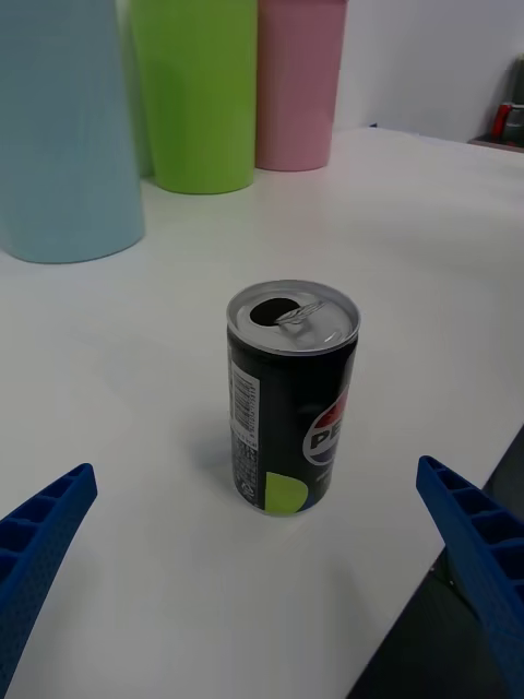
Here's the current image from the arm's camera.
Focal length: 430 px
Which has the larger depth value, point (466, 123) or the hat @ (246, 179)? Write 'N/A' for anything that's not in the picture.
N/A
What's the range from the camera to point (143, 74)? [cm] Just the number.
53.6
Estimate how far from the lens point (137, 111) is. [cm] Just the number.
59.9
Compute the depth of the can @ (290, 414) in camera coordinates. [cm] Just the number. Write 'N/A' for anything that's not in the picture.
16.9
